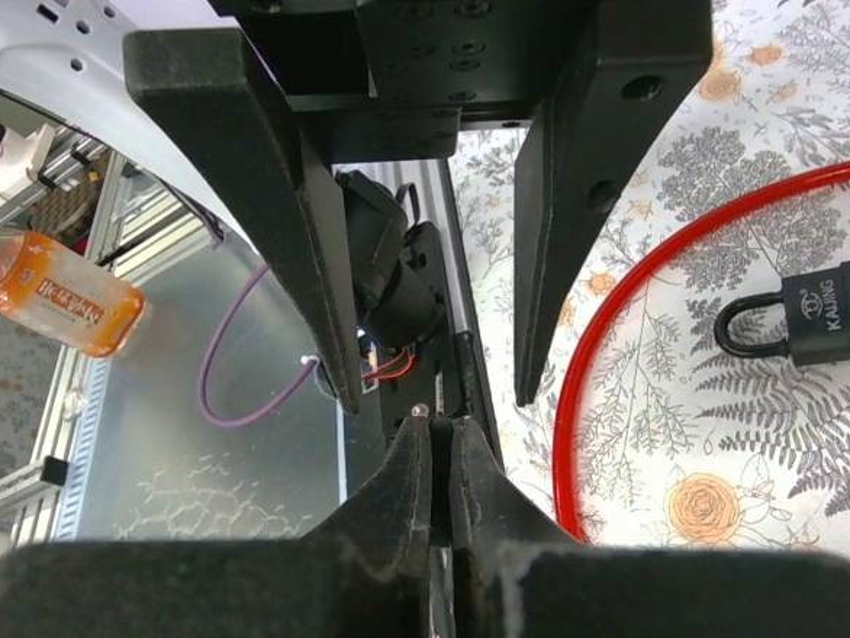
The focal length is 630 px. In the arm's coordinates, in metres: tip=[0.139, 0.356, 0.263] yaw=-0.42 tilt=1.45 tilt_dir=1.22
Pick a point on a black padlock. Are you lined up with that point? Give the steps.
Black padlock: at (828, 311)
Spot straight below the gripper: (679, 606)
Error right in the picture ≈ 0.113 m
Error up in the picture ≈ 0.138 m
Picture right, in the arm's axes = (cos(yaw), sin(yaw)) = (cos(-0.42), sin(-0.42)) = (0.913, -0.408)
Picture up, in the arm's axes = (-sin(yaw), cos(yaw)) = (0.408, 0.913)
Move = error right × picture right + error up × picture up = 0.113 × (0.913, -0.408) + 0.138 × (0.408, 0.913) = (0.159, 0.080) m
Target = tip + move = (0.139, 0.356) + (0.159, 0.080) = (0.298, 0.436) m
Distance to move = √(0.159² + 0.080²) = 0.178 m
Lined up (within 0.02 m)? 0.178 ≥ 0.02, so no
